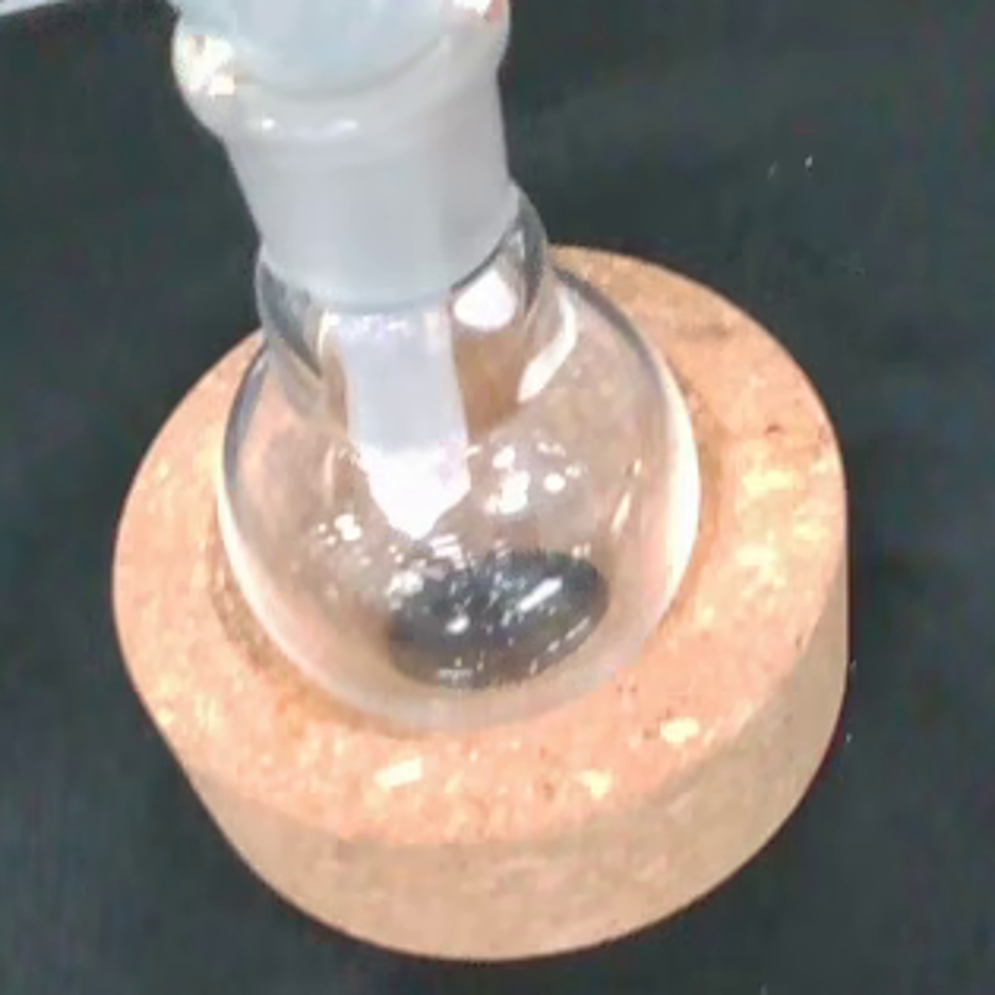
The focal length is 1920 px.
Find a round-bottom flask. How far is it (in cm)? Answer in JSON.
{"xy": [465, 576], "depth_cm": 18.6}
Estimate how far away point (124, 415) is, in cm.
25.9
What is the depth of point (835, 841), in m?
0.209
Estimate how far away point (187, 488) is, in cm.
20.9
